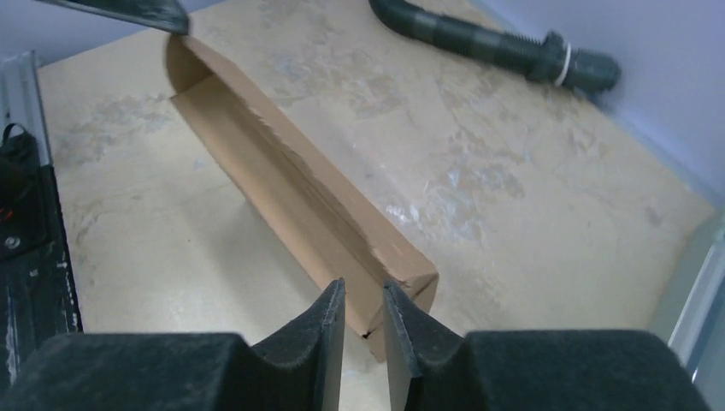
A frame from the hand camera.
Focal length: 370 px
Question: How far are the spot at pixel (358, 35) and the spot at pixel (515, 140) from each other?
1: 12 inches 2: 18 inches 3: 25 inches
Answer: 1

Question: How far are the spot at pixel (650, 92) and the spot at pixel (499, 58) from each other?
1: 8 inches 2: 12 inches
Answer: 1

Question: How far are the spot at pixel (539, 302) and the spot at pixel (409, 31) from each other?
1: 17 inches 2: 11 inches
Answer: 1

